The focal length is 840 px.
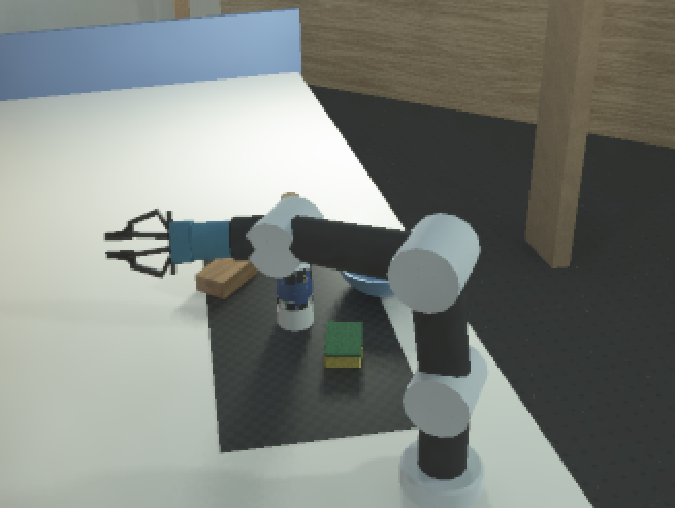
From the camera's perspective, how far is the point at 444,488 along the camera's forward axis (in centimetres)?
102.9

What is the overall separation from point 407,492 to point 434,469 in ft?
0.161

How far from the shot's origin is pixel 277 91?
2.427 metres

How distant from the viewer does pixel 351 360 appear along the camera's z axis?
4.197 feet

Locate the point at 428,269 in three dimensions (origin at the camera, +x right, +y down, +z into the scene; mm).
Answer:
(95, 16, 888)

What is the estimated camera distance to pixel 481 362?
1.014 m

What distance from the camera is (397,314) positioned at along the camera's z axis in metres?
1.415

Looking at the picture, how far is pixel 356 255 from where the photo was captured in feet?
3.206

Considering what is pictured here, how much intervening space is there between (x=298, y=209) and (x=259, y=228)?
63 millimetres

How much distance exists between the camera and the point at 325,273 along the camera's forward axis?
153.2 centimetres

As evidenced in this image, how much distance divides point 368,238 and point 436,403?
0.204 metres

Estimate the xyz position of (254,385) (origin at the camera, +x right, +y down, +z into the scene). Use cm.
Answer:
(-12.4, 19.6, 125.5)

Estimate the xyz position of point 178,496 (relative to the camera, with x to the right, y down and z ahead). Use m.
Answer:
(-0.202, 0.308, 1.064)

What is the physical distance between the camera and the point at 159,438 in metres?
1.156

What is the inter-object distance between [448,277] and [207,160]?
1.222 m

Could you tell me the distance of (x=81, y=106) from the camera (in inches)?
92.72
